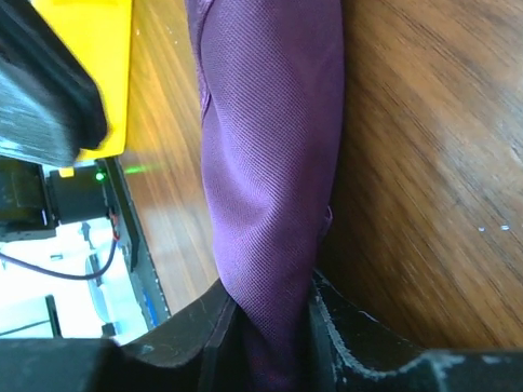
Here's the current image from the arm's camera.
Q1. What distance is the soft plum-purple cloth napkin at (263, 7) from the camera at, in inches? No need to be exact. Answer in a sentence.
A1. The soft plum-purple cloth napkin at (263, 7) appears at a camera distance of 4 inches.

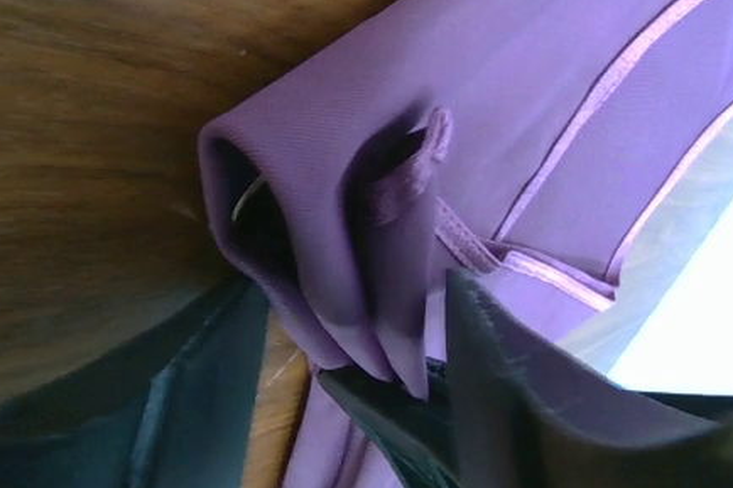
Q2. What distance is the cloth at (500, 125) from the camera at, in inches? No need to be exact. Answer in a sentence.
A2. The cloth at (500, 125) appears at a camera distance of 7 inches.

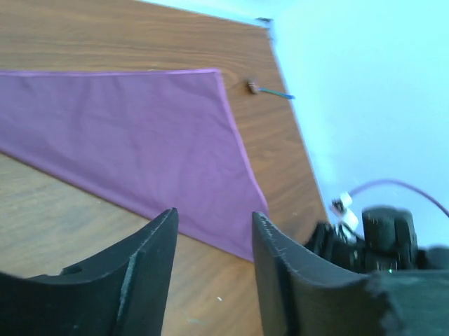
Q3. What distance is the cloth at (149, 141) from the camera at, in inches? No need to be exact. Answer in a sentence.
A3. The cloth at (149, 141) appears at a camera distance of 17 inches.

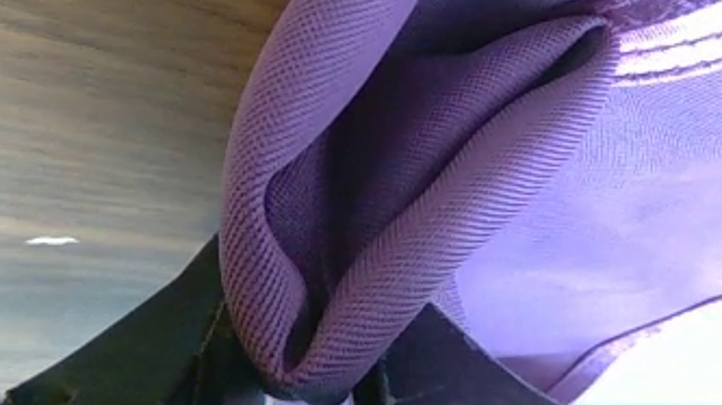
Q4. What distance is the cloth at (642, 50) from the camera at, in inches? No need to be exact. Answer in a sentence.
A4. The cloth at (642, 50) appears at a camera distance of 5 inches.

